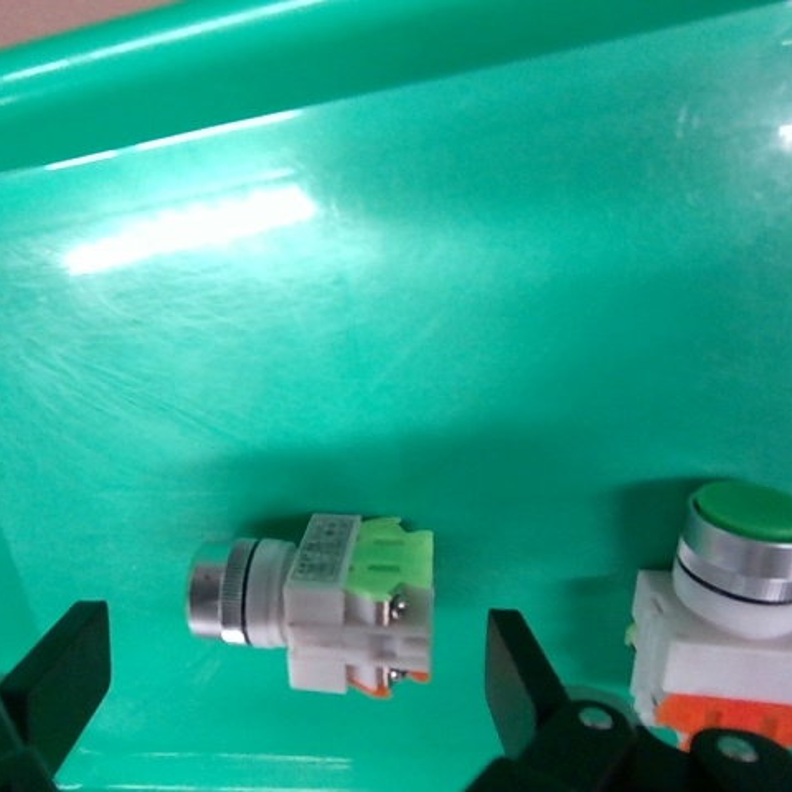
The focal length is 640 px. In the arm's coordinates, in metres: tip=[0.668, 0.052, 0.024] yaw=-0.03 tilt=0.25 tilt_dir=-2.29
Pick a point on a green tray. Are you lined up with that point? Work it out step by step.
Green tray: at (495, 273)
Spot straight below the gripper: (298, 644)
Gap right in the image ≈ 0.046 m
Gap up in the image ≈ 0.092 m
Image right, in the arm's axes = (cos(yaw), sin(yaw)) = (cos(-0.03), sin(-0.03)) = (1.000, -0.030)
Image up, in the arm's axes = (-sin(yaw), cos(yaw)) = (0.030, 1.000)
Move = gap right × image right + gap up × image up = 0.046 × (1.000, -0.030) + 0.092 × (0.030, 1.000) = (0.049, 0.091) m
Goal = tip + move = (0.668, 0.052) + (0.049, 0.091) = (0.717, 0.143) m
Distance to move = √(0.049² + 0.091²) = 0.103 m
Lined up (within 0.02 m)? 0.103 ≥ 0.02, so no
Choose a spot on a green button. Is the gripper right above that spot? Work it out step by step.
Green button: at (749, 510)
Spot straight below the gripper: (298, 644)
Gap right in the image ≈ 0.104 m
Gap up in the image ≈ 0.041 m
Image right, in the arm's axes = (cos(yaw), sin(yaw)) = (cos(-0.03), sin(-0.03)) = (1.000, -0.030)
Image up, in the arm's axes = (-sin(yaw), cos(yaw)) = (0.030, 1.000)
Move = gap right × image right + gap up × image up = 0.104 × (1.000, -0.030) + 0.041 × (0.030, 1.000) = (0.105, 0.038) m
Goal = tip + move = (0.668, 0.052) + (0.105, 0.038) = (0.773, 0.090) m
Distance to move = √(0.105² + 0.038²) = 0.112 m
Lined up (within 0.02 m)? 0.112 ≥ 0.02, so no
